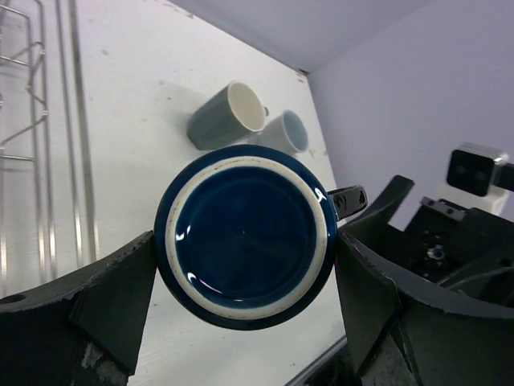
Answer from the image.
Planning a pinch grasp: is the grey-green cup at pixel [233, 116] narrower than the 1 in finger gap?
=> no
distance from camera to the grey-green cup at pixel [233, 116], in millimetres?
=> 436
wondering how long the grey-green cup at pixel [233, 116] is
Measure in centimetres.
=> 12.6
